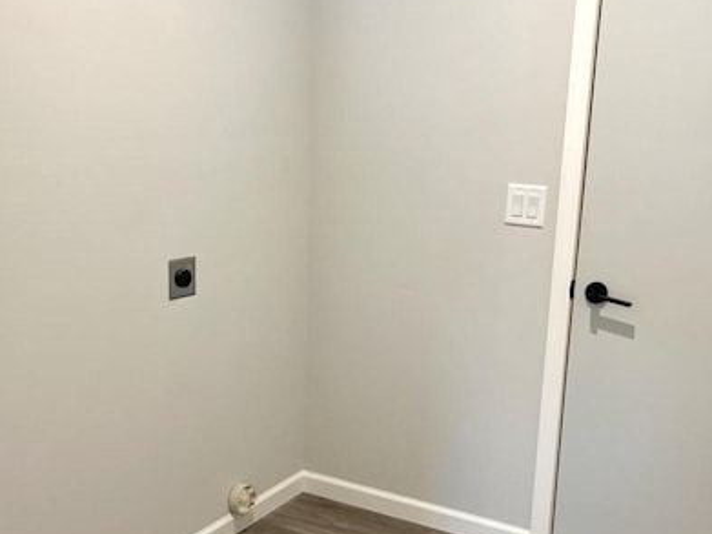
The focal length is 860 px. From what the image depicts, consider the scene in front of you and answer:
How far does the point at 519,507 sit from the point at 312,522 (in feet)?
2.40

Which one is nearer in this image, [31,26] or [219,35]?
[31,26]

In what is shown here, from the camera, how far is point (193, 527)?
8.87ft

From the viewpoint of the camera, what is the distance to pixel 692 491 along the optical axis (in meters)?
2.54

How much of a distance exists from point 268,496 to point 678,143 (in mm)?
1780

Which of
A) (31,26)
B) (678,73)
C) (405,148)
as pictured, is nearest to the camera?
(31,26)

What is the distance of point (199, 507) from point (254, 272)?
783 mm

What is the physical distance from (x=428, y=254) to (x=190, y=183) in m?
0.84

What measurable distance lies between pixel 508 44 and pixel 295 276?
1051 mm

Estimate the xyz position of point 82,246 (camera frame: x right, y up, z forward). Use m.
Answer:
(-0.69, 0.05, 2.16)

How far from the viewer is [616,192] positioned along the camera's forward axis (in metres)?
2.52

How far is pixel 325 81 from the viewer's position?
297 centimetres

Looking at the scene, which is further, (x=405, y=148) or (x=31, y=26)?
(x=405, y=148)

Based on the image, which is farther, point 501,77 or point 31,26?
point 501,77

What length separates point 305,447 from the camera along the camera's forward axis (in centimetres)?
324

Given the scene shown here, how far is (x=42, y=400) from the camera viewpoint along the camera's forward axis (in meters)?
2.12

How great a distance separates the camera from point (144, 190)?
2328 mm

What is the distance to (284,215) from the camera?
9.66ft

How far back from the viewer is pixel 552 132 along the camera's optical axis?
8.52 feet

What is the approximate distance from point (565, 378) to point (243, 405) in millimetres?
1055

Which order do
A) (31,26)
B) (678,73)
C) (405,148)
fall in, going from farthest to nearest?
(405,148), (678,73), (31,26)

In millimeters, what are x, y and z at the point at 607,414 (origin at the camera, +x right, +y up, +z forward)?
(771, -454, 2635)

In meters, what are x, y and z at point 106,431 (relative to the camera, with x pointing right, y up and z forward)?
(-0.69, -0.45, 2.32)
